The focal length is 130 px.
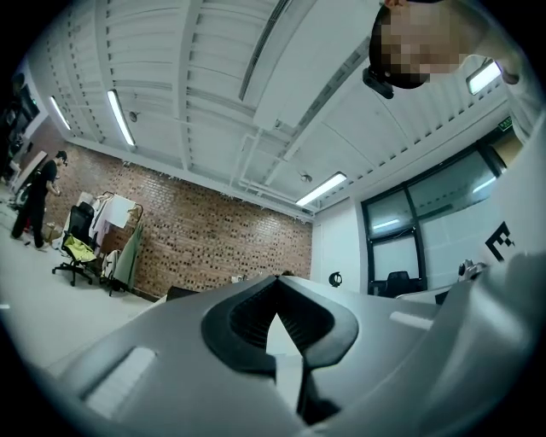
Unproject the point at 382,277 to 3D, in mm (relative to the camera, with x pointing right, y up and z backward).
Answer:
(1856, -1067, -1695)

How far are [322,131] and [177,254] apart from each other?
10.024 ft

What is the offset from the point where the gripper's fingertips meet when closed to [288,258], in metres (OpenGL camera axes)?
(0.320, -0.911, -2.715)

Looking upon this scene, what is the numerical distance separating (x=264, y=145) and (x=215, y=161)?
1156 mm

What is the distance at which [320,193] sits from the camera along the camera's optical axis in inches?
86.48

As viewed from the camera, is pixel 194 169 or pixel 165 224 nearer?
pixel 165 224

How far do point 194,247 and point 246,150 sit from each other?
6.438 ft

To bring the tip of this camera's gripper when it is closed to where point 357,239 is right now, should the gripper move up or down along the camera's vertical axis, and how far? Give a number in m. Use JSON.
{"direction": "down", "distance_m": 0.373}

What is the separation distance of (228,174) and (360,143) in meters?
2.61

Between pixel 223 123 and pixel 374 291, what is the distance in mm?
3662

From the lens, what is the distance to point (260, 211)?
2.90 metres

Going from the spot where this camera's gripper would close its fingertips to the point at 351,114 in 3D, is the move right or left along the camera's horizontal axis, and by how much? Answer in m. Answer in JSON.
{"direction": "right", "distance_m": 0.964}

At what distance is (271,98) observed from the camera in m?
1.03

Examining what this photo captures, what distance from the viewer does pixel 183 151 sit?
1.96 metres

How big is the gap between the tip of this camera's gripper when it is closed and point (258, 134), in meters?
1.70

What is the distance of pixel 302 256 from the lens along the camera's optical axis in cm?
299.5

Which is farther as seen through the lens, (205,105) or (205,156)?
(205,156)

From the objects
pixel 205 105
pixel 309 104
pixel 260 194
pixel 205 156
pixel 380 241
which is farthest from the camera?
pixel 260 194

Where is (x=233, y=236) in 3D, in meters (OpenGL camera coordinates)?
(-0.809, -0.418, -2.456)

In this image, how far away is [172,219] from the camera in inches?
80.44

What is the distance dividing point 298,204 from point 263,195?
34.94 inches

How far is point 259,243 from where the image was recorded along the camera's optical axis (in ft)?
8.67

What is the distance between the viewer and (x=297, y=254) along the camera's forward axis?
9.678 ft

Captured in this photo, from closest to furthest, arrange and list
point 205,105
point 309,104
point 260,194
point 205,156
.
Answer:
point 309,104 < point 205,105 < point 205,156 < point 260,194

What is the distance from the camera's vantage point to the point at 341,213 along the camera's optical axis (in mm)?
2590

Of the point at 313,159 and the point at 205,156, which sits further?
the point at 205,156

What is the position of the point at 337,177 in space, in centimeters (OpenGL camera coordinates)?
(94.8, 56.9, -178.3)
